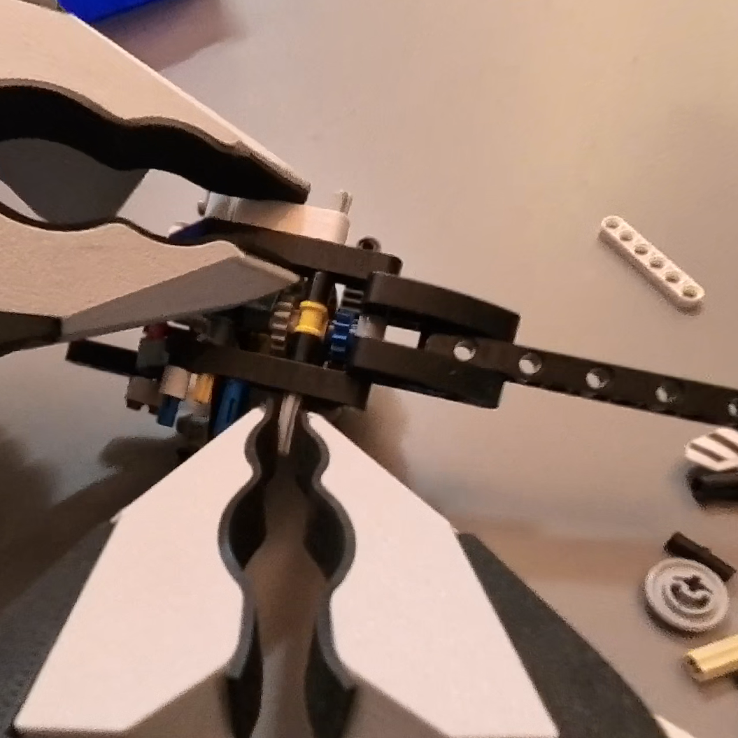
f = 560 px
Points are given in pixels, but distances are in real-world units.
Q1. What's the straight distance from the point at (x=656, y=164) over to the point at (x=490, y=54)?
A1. 10.9 centimeters

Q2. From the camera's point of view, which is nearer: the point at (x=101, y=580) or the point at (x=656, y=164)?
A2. the point at (x=101, y=580)

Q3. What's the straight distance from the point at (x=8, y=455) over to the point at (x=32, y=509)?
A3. 2.8 centimeters

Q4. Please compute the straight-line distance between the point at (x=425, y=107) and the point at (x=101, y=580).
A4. 27.8 centimeters

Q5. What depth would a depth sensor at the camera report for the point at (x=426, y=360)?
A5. 14.1 centimeters

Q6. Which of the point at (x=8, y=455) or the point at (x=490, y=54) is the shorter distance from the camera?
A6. the point at (x=8, y=455)

